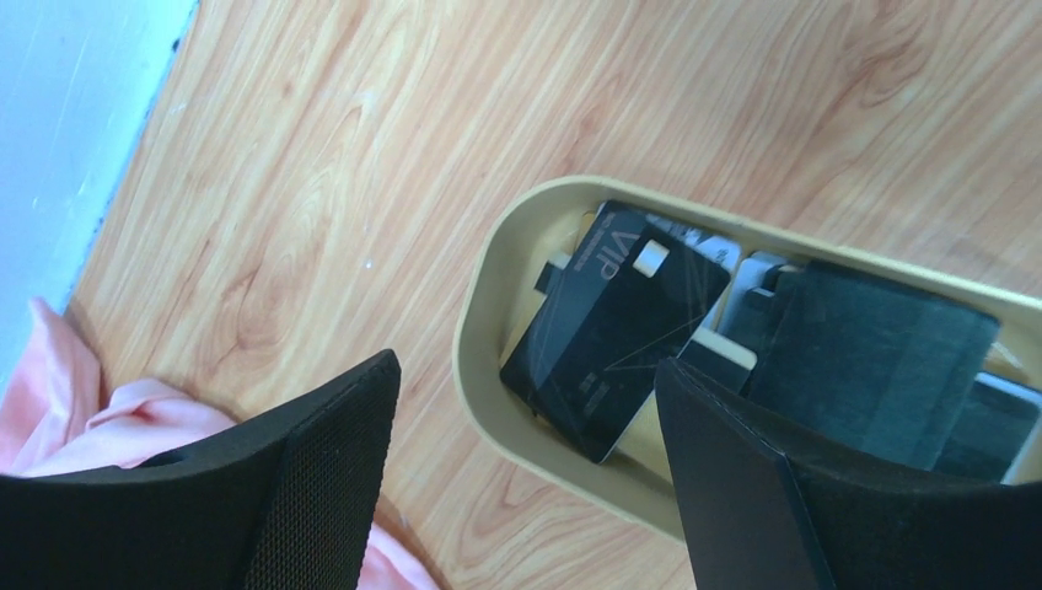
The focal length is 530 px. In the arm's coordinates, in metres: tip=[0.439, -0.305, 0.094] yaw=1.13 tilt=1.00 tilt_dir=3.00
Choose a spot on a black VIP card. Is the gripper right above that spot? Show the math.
Black VIP card: at (634, 291)
Going straight down, the gripper lands at: (591, 359)
Gap right in the picture ≈ 0.016 m
Gap up in the picture ≈ 0.025 m
Picture right, in the arm's axes = (cos(yaw), sin(yaw)) = (cos(1.13), sin(1.13)) = (0.427, 0.904)
Picture up, in the arm's axes = (-sin(yaw), cos(yaw)) = (-0.904, 0.427)
Move = gap right × picture right + gap up × picture up = 0.016 × (0.427, 0.904) + 0.025 × (-0.904, 0.427) = (-0.016, 0.025) m
New position = tip + move = (0.439, -0.305) + (-0.016, 0.025) = (0.423, -0.280) m
Length of the move = √((-0.016)² + 0.025²) = 0.030 m
Lined up (within 0.02 m)? 0.030 ≥ 0.02, so no
